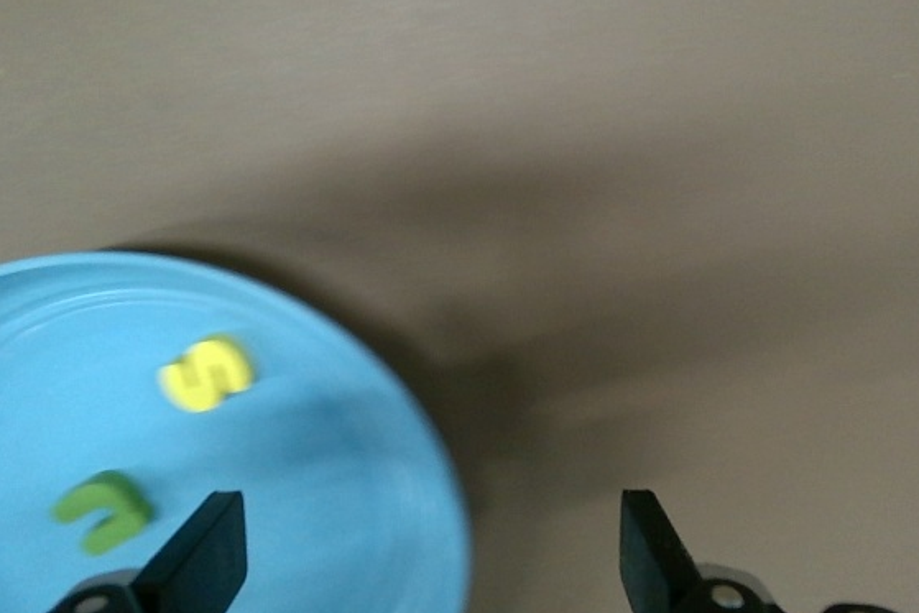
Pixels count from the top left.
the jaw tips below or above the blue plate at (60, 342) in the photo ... below
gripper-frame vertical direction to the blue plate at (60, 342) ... up
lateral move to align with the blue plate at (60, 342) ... left 4.6 inches
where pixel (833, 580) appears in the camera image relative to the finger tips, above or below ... below
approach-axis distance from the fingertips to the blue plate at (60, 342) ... 1.3 inches
